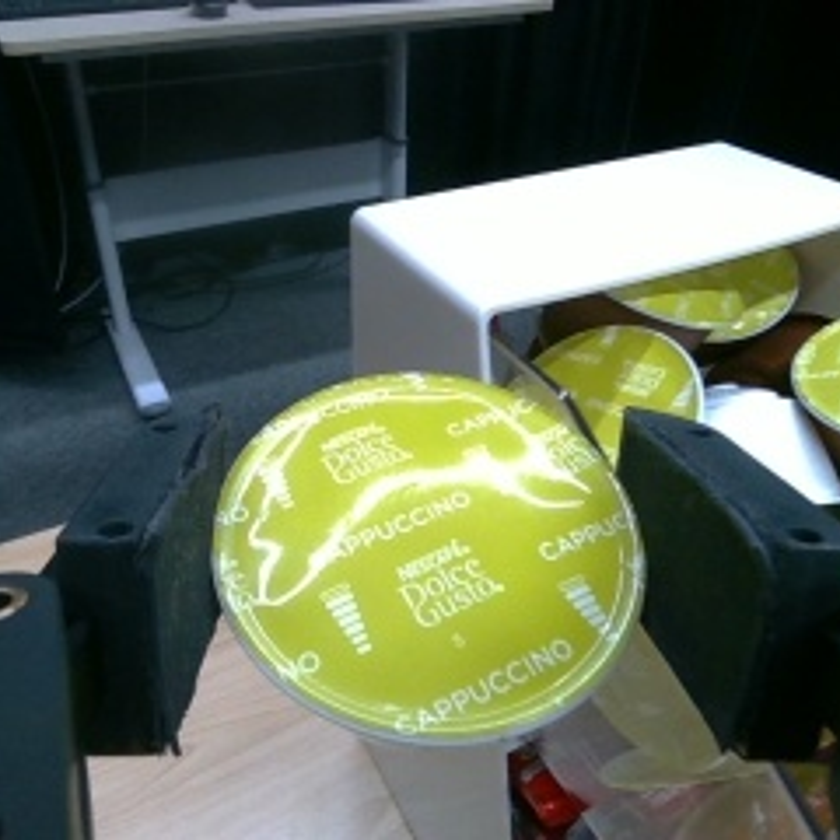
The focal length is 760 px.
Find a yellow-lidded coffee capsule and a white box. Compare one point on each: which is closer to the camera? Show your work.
Yellow-lidded coffee capsule: at (432, 558), depth: about 8.7 cm
White box: at (477, 253), depth: about 18.1 cm
Comparison: 8.7 < 18.1
Closer to the camera: yellow-lidded coffee capsule
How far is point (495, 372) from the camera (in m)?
0.166
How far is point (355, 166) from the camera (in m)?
1.938
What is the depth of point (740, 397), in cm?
19.0
